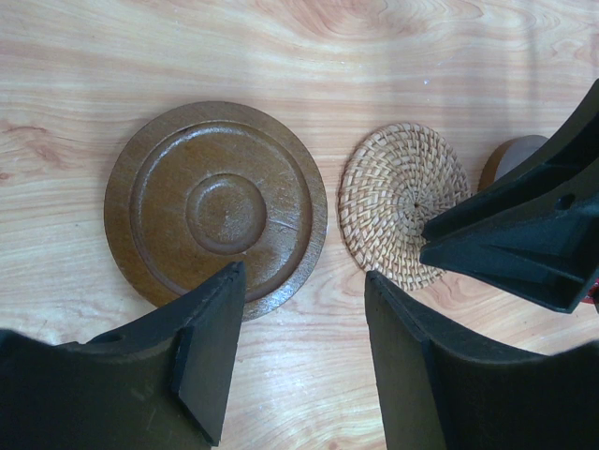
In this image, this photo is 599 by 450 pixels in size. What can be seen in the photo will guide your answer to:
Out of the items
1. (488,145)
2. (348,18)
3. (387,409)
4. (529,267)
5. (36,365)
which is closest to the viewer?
(36,365)

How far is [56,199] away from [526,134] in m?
0.321

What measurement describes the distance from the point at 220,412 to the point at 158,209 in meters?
0.097

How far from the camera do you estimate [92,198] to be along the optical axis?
165mm

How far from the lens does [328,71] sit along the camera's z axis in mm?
215

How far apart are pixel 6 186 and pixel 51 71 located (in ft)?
0.173

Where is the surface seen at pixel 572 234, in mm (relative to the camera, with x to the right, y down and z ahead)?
(128, 3, 173)

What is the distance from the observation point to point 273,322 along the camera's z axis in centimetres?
20.2

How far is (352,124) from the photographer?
22.2 cm

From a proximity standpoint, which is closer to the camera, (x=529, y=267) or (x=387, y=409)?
(x=387, y=409)

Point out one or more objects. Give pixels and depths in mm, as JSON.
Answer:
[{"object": "tan woven coaster", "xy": [404, 216], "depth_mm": 234}, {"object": "dark brown ringed coaster", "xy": [215, 207], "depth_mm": 182}]

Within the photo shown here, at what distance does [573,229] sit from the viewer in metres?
0.172

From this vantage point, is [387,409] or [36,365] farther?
[387,409]

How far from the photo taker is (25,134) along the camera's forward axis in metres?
0.154

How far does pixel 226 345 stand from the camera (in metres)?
0.114

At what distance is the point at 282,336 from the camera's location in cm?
20.4

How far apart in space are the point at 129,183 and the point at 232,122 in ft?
0.185

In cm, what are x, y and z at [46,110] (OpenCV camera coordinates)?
(-11.3, -5.1, 15.7)
